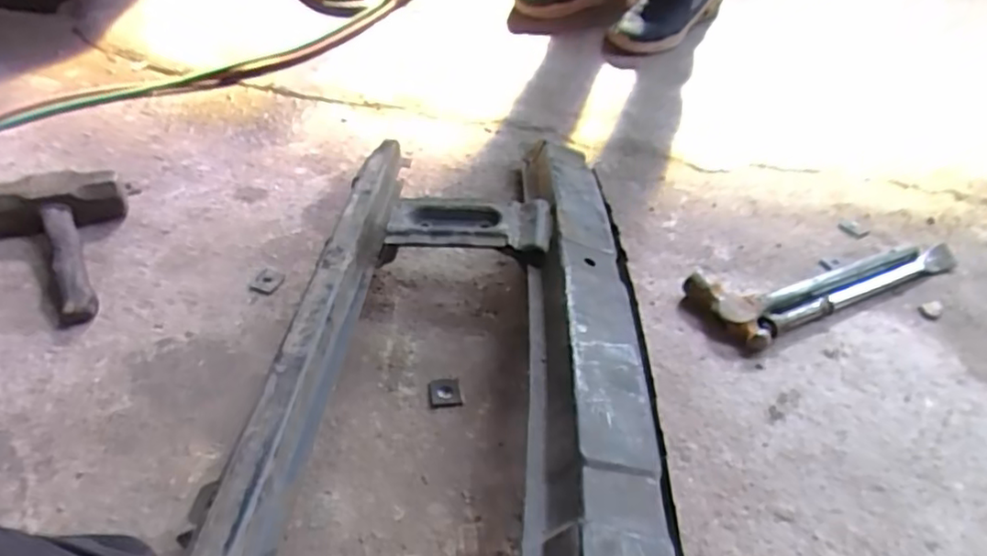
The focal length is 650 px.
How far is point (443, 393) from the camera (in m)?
0.68
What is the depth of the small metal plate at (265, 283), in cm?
80.6
